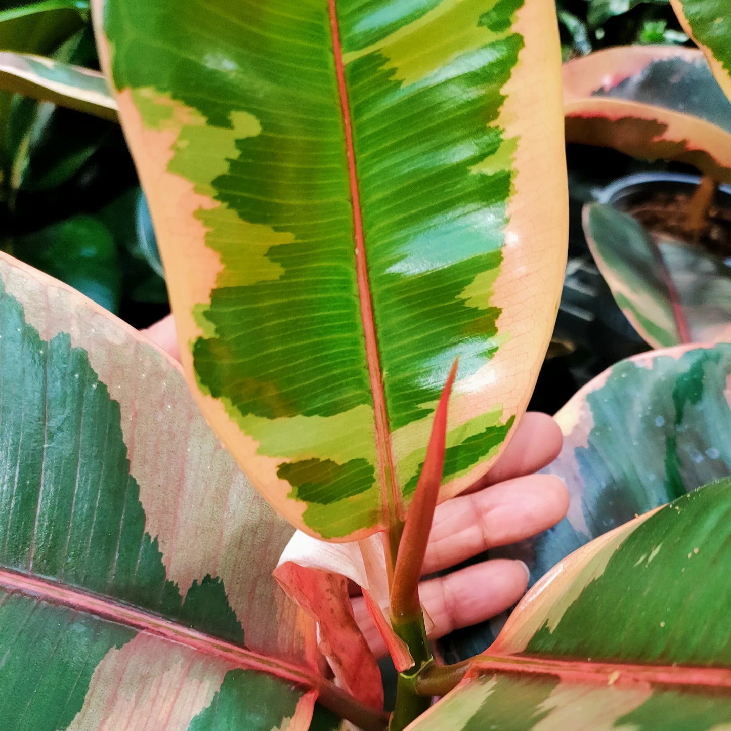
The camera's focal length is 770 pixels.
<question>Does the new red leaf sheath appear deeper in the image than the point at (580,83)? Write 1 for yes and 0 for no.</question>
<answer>0</answer>
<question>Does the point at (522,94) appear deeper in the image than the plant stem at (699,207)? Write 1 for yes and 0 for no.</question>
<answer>0</answer>
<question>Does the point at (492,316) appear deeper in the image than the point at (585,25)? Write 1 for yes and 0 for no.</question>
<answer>0</answer>
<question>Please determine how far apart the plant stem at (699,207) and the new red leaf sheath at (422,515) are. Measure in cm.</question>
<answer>around 37.1 cm</answer>
